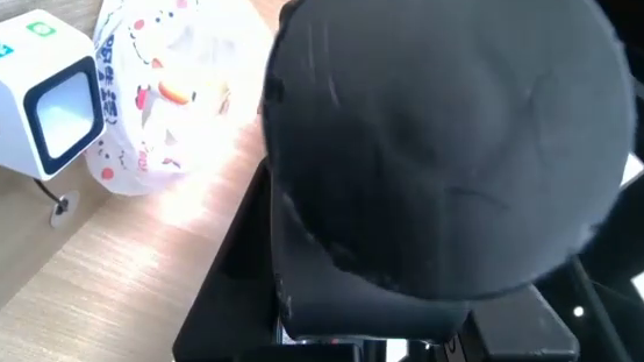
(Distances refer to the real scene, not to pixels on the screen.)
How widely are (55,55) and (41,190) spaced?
227 mm

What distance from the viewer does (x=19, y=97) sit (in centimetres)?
27.1

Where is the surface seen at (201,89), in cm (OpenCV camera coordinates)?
(-15.0, -11.5, 47.2)

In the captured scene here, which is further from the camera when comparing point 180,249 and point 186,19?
point 180,249

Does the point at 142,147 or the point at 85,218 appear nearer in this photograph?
the point at 142,147

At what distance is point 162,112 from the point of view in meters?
0.516

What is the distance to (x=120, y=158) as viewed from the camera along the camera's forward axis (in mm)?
480

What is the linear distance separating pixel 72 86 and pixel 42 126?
0.145ft

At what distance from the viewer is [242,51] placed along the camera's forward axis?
590 mm

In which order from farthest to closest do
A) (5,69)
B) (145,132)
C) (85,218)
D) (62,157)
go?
(85,218), (145,132), (62,157), (5,69)

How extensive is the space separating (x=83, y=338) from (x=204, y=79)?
37.7 cm

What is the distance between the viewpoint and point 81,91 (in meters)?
0.339

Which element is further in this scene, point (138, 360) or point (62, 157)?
point (138, 360)

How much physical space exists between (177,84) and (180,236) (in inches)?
12.10

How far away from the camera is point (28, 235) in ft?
1.530

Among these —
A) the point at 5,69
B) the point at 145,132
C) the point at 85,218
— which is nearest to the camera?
the point at 5,69

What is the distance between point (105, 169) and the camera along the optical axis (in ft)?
1.653

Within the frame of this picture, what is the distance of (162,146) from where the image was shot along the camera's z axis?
51.5cm

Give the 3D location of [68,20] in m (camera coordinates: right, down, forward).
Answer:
(-0.251, -0.159, 0.368)

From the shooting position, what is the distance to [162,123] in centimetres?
52.1

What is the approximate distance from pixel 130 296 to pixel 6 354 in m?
0.154

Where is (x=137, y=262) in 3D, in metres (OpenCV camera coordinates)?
(-0.295, 0.131, 0.601)

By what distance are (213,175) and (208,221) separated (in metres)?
0.128
